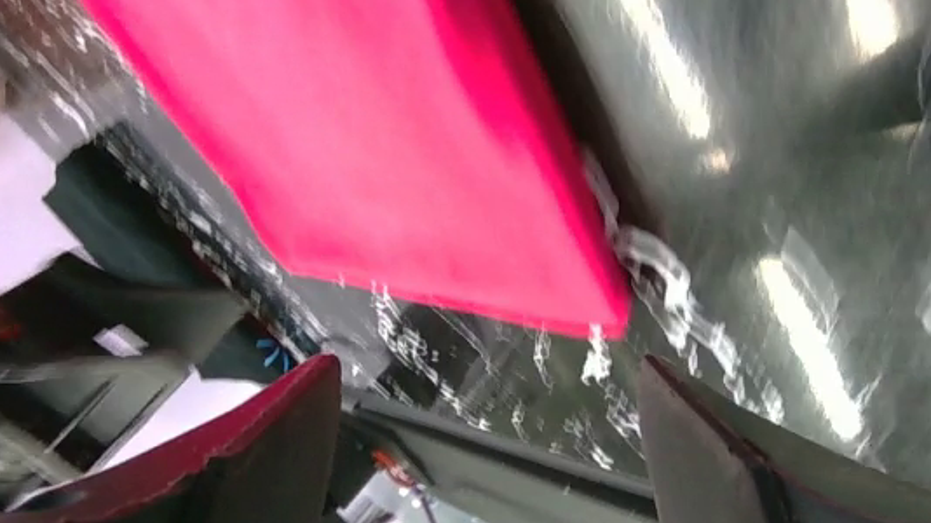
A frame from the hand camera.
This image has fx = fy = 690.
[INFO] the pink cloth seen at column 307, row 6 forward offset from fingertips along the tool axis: 10.2 centimeters
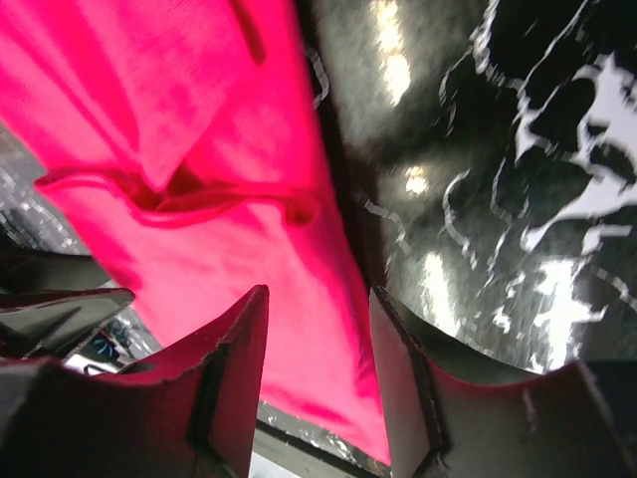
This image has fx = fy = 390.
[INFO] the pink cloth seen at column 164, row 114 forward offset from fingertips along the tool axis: 4.9 centimeters
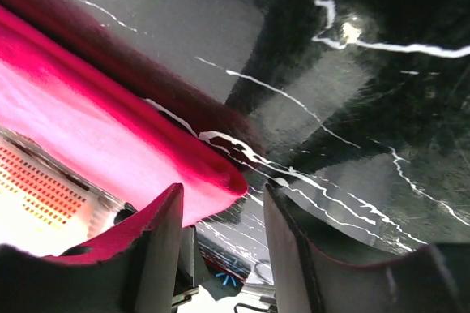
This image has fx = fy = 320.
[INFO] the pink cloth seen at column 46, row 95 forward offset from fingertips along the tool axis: 3.7 centimeters
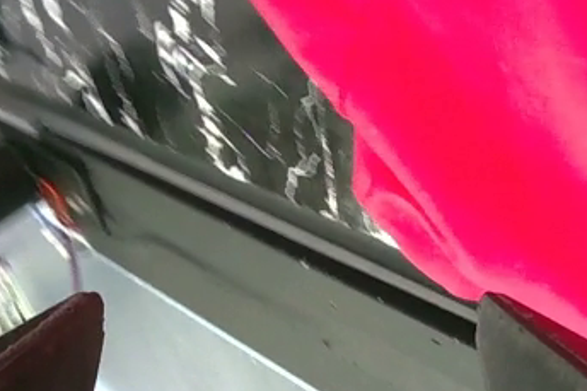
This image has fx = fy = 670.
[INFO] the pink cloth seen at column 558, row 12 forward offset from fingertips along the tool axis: 6.4 centimeters
